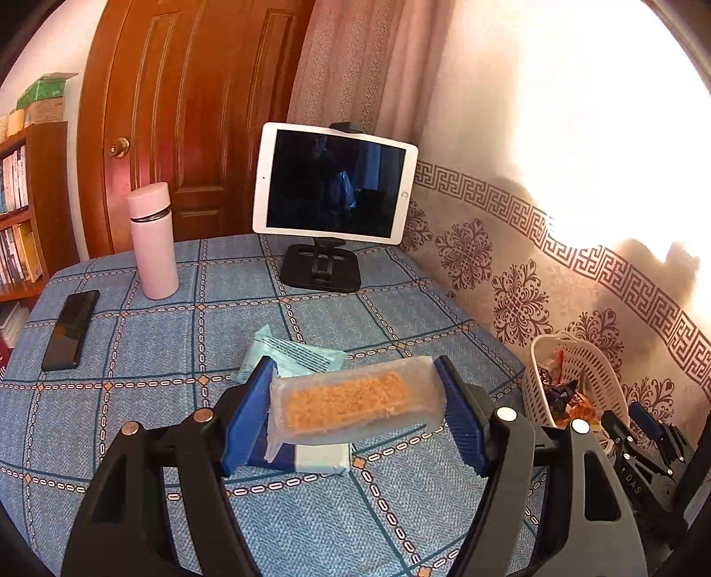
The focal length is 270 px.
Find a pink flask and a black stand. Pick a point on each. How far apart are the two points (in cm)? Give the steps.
Pink flask: at (149, 203), depth: about 26.3 cm
Black stand: at (319, 267), depth: about 45.1 cm
Difference across the image: about 21.5 cm
Depth difference = 45.1 - 26.3 = 18.8 cm
Distance = sqrt(difference across the image^2 + depth difference^2) = sqrt(21.5^2 + 18.8^2) = 28.6 cm
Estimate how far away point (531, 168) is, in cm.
32.9
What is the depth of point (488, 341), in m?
0.39
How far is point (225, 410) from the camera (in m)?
0.07
